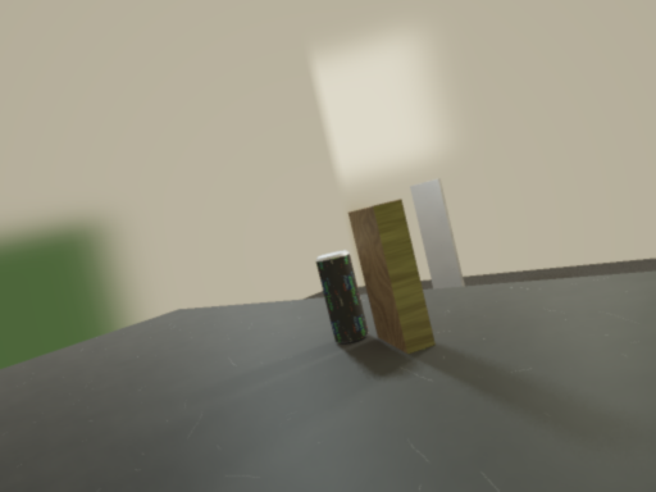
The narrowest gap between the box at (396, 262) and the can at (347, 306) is 1.7 cm.
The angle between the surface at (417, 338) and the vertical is 0 degrees.
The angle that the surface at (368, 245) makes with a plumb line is 0 degrees.
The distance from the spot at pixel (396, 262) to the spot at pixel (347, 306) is 13.7 cm.
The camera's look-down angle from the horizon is 3 degrees.
